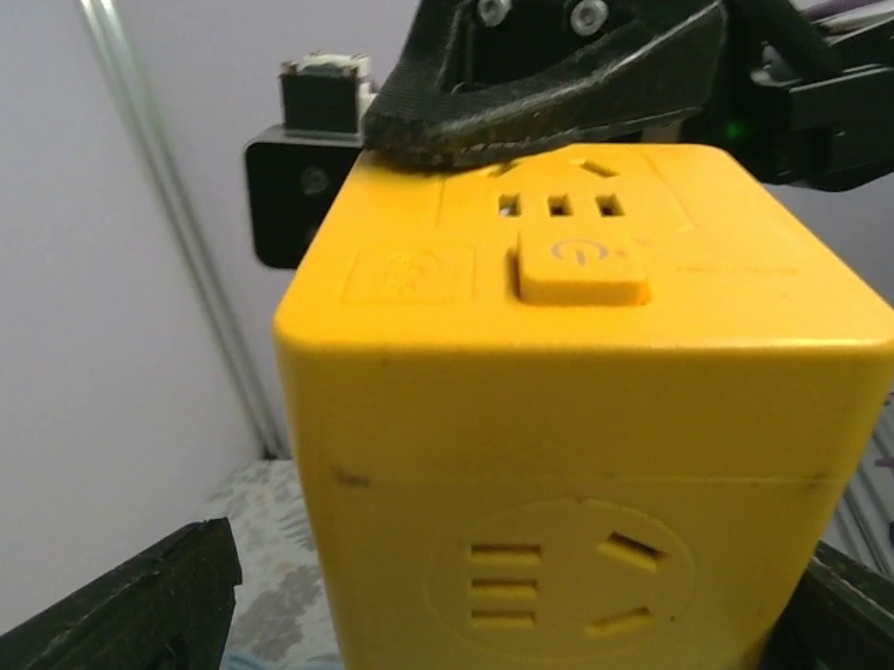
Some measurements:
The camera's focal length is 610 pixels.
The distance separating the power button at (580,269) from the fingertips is 5.6 centimeters.
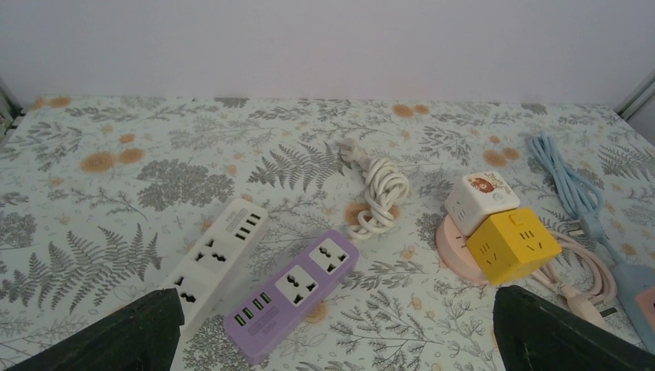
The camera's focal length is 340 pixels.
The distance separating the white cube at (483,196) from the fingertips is 33.7 centimeters.
